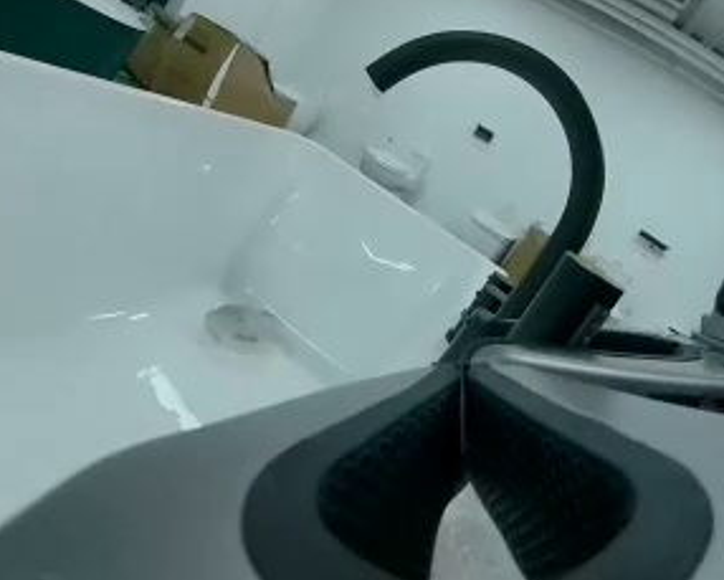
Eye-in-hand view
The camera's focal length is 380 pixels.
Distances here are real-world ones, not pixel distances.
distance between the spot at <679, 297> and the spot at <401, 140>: 2.8 meters
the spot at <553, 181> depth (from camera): 2.9 meters
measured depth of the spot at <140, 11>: 2.4 meters
